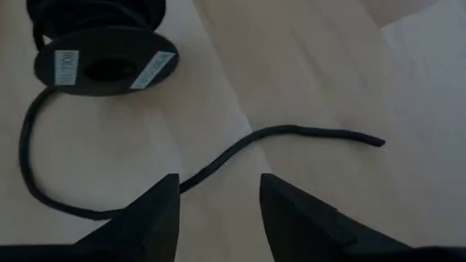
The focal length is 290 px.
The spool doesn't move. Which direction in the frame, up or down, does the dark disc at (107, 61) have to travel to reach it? up
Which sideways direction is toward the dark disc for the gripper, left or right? left
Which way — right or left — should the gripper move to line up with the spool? left
